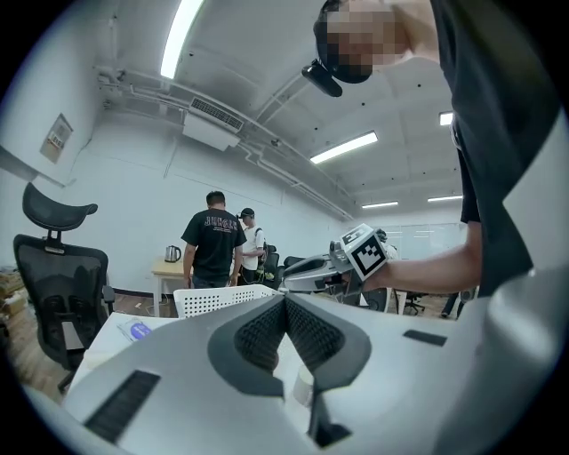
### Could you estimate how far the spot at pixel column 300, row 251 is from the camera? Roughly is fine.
4.1 meters.

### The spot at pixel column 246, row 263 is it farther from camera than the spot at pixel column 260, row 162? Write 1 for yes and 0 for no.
0

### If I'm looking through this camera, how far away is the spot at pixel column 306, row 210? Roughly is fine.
4.3 meters.

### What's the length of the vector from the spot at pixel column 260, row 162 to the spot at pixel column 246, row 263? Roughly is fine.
2.1 meters.

